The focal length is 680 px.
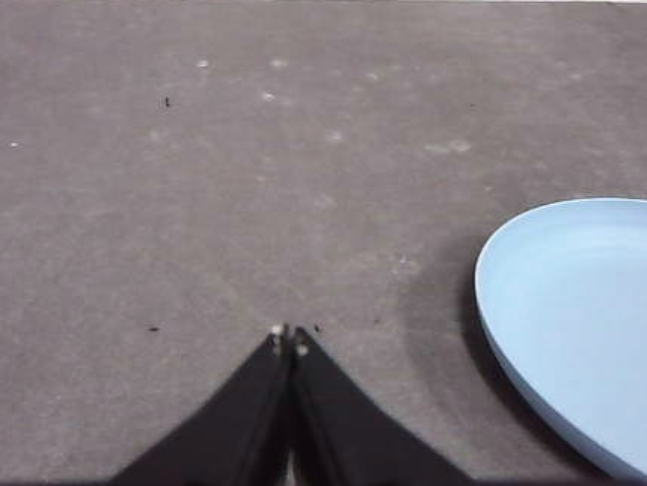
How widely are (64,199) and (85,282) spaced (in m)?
0.077

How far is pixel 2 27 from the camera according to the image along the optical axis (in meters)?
0.591

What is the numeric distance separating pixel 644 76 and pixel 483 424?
464 mm

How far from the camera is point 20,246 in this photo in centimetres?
33.6

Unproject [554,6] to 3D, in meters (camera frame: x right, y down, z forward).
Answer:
(0.261, -0.269, 0.784)

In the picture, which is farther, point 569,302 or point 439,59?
point 439,59

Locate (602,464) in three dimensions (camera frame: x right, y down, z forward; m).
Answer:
(0.094, 0.074, 0.241)

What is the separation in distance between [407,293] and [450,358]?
0.147 ft

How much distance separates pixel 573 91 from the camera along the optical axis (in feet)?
1.894

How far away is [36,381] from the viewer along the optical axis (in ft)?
0.879

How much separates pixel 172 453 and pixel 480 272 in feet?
0.805

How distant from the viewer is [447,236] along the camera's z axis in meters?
0.380

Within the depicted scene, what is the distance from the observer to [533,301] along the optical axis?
332 mm

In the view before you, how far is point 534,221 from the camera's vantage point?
356 mm

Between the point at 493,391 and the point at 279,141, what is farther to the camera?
the point at 279,141

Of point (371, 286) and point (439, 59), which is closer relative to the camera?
point (371, 286)

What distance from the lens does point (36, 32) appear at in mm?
590

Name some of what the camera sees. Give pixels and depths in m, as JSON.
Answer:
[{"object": "plate", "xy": [640, 347], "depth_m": 0.312}]
